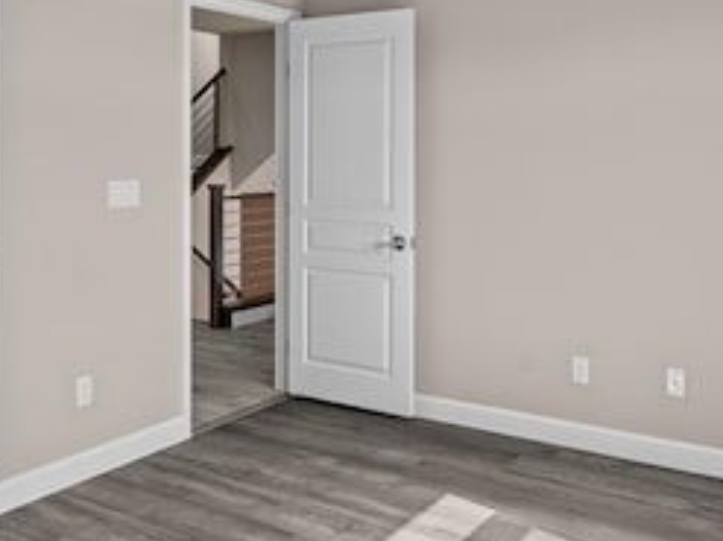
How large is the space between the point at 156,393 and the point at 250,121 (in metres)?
4.07

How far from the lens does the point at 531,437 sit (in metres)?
4.31

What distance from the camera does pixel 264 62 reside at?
740 centimetres

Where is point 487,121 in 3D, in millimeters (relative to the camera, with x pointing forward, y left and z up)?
(4248, -639, 770)

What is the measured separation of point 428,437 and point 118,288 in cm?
170

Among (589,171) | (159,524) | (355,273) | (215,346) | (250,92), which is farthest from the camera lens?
(250,92)

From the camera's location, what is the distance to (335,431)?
449 cm

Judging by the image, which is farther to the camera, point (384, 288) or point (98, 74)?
point (384, 288)

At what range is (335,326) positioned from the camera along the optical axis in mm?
4834

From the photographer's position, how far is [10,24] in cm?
329

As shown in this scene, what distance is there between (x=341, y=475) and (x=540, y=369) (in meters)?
1.11

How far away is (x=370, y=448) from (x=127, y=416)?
1157 mm

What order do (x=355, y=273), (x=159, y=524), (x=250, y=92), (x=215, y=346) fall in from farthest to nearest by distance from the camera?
(x=250, y=92) > (x=215, y=346) > (x=355, y=273) > (x=159, y=524)

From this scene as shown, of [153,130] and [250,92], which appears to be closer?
[153,130]

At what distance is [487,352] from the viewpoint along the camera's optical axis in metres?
4.41

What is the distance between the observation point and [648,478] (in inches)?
151

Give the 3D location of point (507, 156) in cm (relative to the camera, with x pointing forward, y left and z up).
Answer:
(421, -73, 58)

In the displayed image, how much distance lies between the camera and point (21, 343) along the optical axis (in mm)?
3515

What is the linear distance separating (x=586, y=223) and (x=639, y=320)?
0.50 meters

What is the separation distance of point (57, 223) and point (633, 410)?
8.89 feet

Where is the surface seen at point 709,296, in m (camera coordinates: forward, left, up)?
(3.75, -1.52, -0.10)

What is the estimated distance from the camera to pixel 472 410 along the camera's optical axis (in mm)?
4490

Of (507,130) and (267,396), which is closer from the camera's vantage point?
(507,130)
